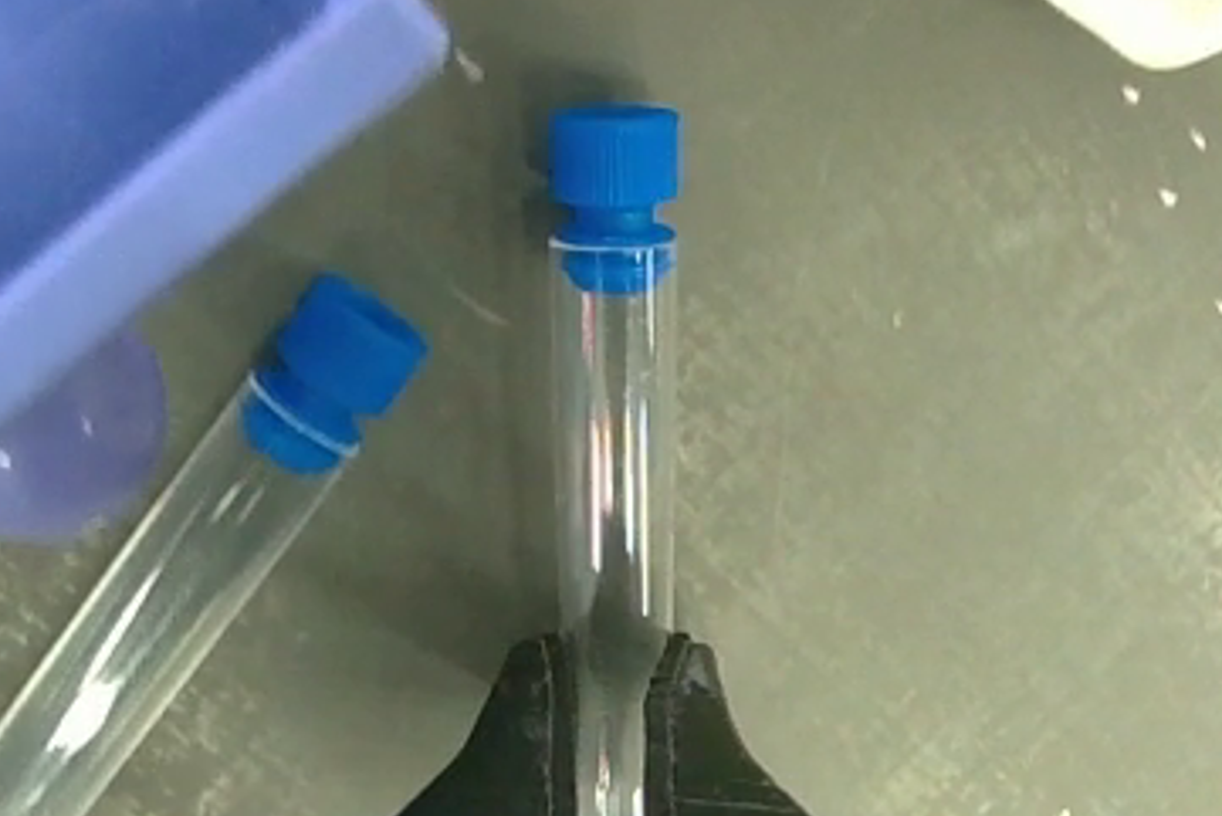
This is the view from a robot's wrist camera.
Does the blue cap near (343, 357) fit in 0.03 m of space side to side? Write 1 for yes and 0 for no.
1
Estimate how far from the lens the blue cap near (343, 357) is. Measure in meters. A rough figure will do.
0.13 m.
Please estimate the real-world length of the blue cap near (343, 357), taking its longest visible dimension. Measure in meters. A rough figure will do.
0.02 m.
